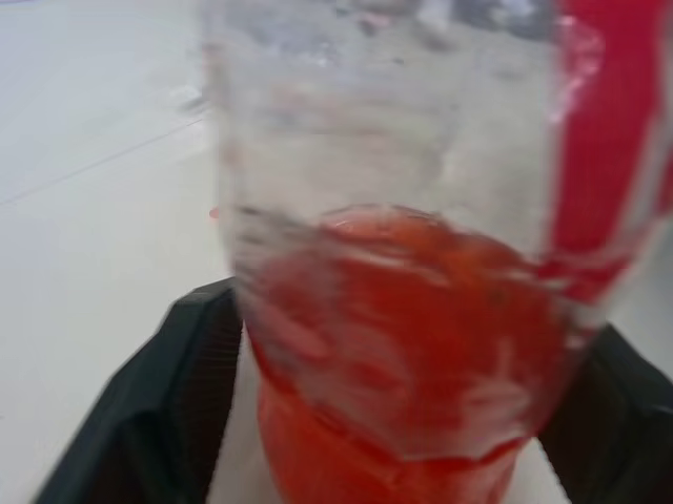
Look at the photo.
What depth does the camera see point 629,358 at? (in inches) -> 2.7in
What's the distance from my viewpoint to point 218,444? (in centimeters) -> 7.5cm
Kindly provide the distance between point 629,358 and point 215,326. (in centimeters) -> 7.2cm
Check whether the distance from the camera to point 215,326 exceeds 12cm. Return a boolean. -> false
